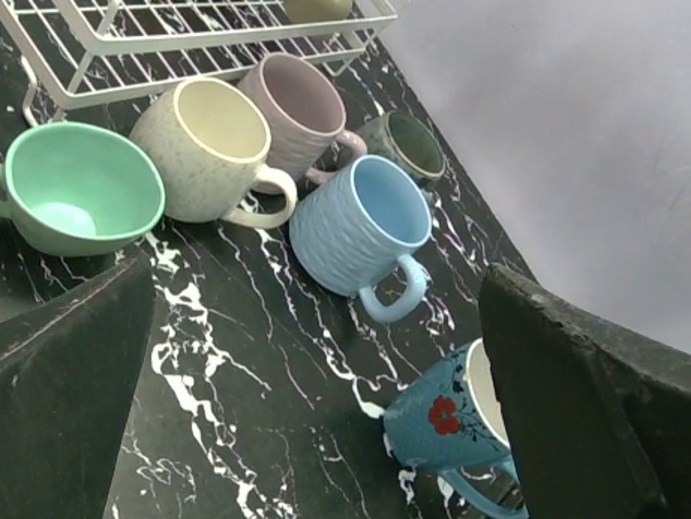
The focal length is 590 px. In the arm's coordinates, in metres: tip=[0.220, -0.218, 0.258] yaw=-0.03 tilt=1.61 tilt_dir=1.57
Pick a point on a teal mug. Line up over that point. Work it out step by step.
Teal mug: at (86, 192)
Where the gripper would land: (20, 502)
Offset right in the image ≈ -0.027 m (measured parallel to the ground, though from here the point appears right of the landing spot)
Offset up in the image ≈ 0.185 m
Image right, in the arm's axes = (cos(yaw), sin(yaw)) = (cos(-0.03), sin(-0.03)) = (1.000, -0.030)
Image up, in the arm's axes = (-sin(yaw), cos(yaw)) = (0.030, 1.000)
Move = offset right × image right + offset up × image up = -0.027 × (1.000, -0.030) + 0.185 × (0.030, 1.000) = (-0.021, 0.186) m
Target = tip + move = (0.220, -0.218) + (-0.021, 0.186) = (0.199, -0.032) m
Length of the move = √((-0.021)² + 0.186²) = 0.187 m
Lined up before the move (within 0.02 m)? 0.187 ≥ 0.02, so no
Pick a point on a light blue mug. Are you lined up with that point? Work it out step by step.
Light blue mug: at (358, 227)
Where the gripper would land: (20, 502)
Offset right in the image ≈ 0.165 m
Offset up in the image ≈ 0.214 m
Image right, in the arm's axes = (cos(yaw), sin(yaw)) = (cos(-0.03), sin(-0.03)) = (1.000, -0.030)
Image up, in the arm's axes = (-sin(yaw), cos(yaw)) = (0.030, 1.000)
Move = offset right × image right + offset up × image up = 0.165 × (1.000, -0.030) + 0.214 × (0.030, 1.000) = (0.171, 0.209) m
Target = tip + move = (0.220, -0.218) + (0.171, 0.209) = (0.391, -0.009) m
Length of the move = √(0.171² + 0.209²) = 0.270 m
Lined up (within 0.02 m)? 0.270 ≥ 0.02, so no
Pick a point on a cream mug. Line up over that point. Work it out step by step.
Cream mug: at (219, 128)
Where the gripper would land: (20, 502)
Offset right in the image ≈ 0.040 m
Offset up in the image ≈ 0.257 m
Image right, in the arm's axes = (cos(yaw), sin(yaw)) = (cos(-0.03), sin(-0.03)) = (1.000, -0.030)
Image up, in the arm's axes = (-sin(yaw), cos(yaw)) = (0.030, 1.000)
Move = offset right × image right + offset up × image up = 0.040 × (1.000, -0.030) + 0.257 × (0.030, 1.000) = (0.048, 0.256) m
Target = tip + move = (0.220, -0.218) + (0.048, 0.256) = (0.268, 0.038) m
Length of the move = √(0.048² + 0.256²) = 0.260 m
Lined up before the move (within 0.02 m)? 0.260 ≥ 0.02, so no
